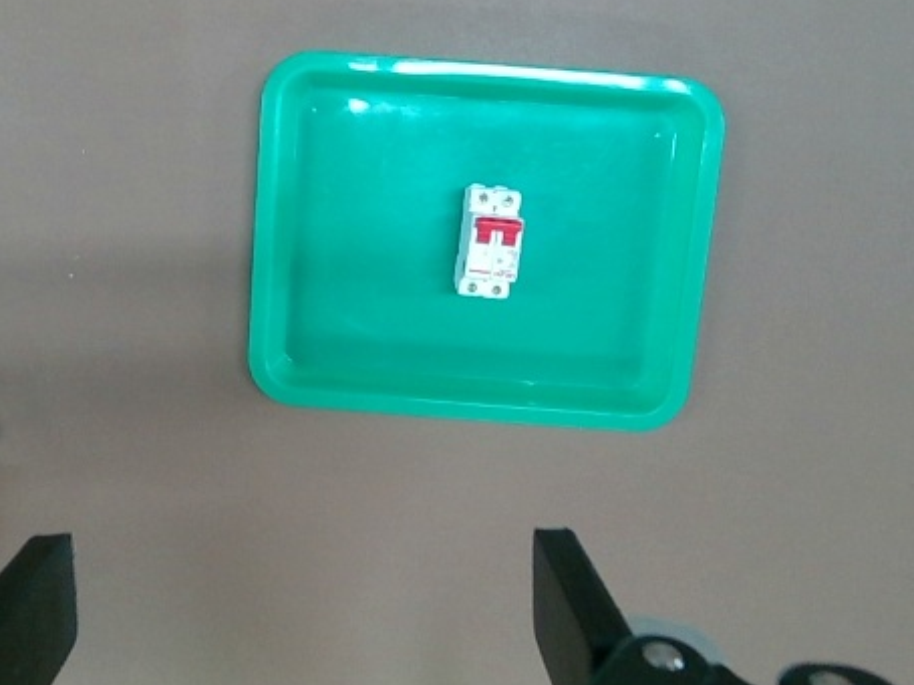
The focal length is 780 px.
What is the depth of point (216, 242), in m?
0.607
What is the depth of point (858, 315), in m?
0.597
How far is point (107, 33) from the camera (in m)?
0.586
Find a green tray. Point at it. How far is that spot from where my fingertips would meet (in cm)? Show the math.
Where the fingertips would meet: at (303, 544), depth: about 16.4 cm
Green tray: at (375, 142), depth: about 59.1 cm
Forward = object depth - fingertip depth = 59.1 - 16.4 = 42.7 cm
Right of the fingertips: about 2.6 cm
Down from the fingertips: about -15.0 cm
Distance = sqrt(forward^2 + right^2 + down^2) = sqrt(42.7^2 + 2.6^2 + (-15.0)^2) = 45.3 cm
